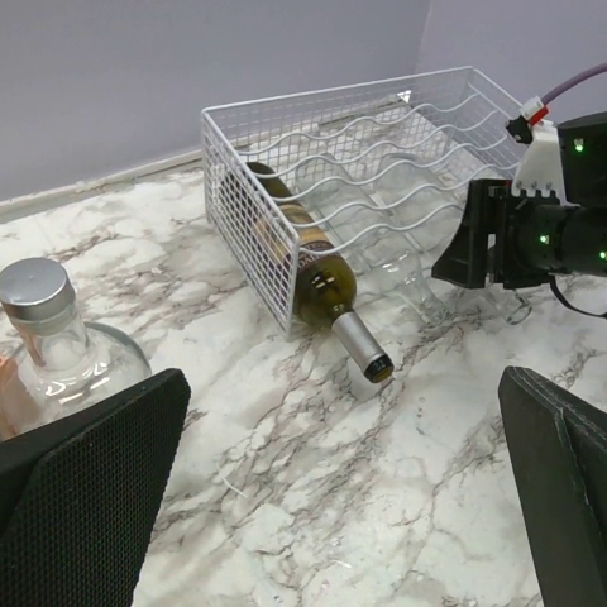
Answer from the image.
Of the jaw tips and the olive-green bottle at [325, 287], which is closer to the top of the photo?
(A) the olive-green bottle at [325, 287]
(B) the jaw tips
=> A
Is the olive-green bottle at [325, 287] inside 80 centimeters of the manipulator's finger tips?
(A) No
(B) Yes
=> B
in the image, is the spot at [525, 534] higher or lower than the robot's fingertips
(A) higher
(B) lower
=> B
